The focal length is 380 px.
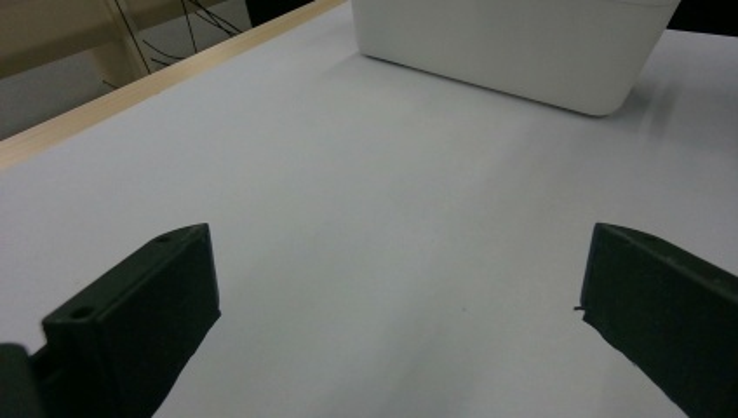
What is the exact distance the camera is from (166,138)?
323 millimetres

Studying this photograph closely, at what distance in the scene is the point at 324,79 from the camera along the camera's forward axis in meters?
0.391

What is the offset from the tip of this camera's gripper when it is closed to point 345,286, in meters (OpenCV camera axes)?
(-0.023, 0.036, 0.101)

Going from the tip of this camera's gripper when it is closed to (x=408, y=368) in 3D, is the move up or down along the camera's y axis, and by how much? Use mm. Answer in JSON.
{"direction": "down", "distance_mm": 69}

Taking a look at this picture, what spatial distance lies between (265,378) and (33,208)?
0.735ft

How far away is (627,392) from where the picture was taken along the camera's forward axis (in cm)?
17.0

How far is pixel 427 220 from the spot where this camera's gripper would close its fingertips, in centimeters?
13.7

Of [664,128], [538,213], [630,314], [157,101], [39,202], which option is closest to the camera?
[630,314]

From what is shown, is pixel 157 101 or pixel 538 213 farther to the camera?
pixel 157 101

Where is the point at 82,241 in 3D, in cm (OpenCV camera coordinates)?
(-18.6, 2.1, 24.4)

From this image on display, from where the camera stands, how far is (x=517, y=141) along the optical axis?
30.4 centimetres

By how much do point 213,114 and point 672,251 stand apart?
14.08 inches

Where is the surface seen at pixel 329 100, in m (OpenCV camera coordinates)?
(-0.038, -0.104, 0.360)

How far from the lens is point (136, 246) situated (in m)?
0.238

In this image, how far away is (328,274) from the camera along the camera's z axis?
221 mm

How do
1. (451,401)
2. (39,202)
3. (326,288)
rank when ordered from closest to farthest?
(451,401) < (326,288) < (39,202)

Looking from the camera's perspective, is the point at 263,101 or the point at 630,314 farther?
the point at 263,101

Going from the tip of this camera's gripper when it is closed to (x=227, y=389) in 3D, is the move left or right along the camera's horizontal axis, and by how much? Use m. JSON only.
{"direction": "left", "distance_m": 0.076}

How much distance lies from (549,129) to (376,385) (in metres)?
0.250

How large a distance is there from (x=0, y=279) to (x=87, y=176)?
0.309 ft

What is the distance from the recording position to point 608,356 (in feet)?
0.596

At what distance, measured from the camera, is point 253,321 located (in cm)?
20.1

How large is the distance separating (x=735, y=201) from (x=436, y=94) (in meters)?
0.235

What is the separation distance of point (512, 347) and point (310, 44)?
0.406 metres

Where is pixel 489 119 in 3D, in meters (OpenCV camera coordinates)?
(0.105, -0.078, 0.328)

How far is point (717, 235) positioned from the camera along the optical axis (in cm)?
23.0

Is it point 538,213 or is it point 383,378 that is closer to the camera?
point 383,378
